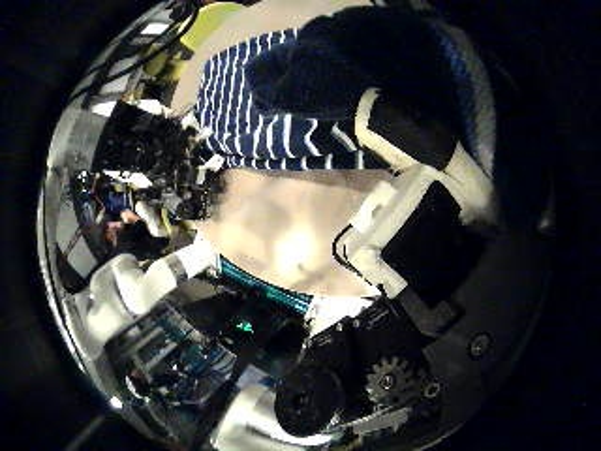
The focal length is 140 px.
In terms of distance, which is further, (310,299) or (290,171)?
(310,299)

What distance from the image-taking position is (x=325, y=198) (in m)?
0.206

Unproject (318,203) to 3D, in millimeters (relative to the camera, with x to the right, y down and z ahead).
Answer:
(34, -28, 213)

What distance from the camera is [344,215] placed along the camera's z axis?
204 millimetres

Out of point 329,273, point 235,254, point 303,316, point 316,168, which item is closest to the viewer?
point 316,168

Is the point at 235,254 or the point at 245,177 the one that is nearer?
the point at 245,177

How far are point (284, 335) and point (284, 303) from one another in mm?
111

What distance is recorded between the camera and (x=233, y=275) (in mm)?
444

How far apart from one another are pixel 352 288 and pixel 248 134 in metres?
0.326

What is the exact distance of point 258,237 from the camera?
0.902 ft

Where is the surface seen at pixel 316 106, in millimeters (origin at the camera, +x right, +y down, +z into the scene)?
(27, -157, 158)

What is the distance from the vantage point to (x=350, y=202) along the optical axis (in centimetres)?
19.5

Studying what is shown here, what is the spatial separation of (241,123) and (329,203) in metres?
0.213

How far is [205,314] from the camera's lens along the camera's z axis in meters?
0.332

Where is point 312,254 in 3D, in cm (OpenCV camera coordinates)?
(2.9, 5.7, 24.1)

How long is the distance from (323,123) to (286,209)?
0.143 meters

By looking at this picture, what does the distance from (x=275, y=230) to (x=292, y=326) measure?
35.2cm

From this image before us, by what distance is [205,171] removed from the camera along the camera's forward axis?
0.231 m

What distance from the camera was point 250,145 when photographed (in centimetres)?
21.4

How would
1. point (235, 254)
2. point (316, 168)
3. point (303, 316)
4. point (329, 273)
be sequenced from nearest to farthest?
1. point (316, 168)
2. point (329, 273)
3. point (235, 254)
4. point (303, 316)

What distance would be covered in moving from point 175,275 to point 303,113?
47.5 centimetres

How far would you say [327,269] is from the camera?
0.239 metres

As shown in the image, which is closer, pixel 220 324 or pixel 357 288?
pixel 357 288
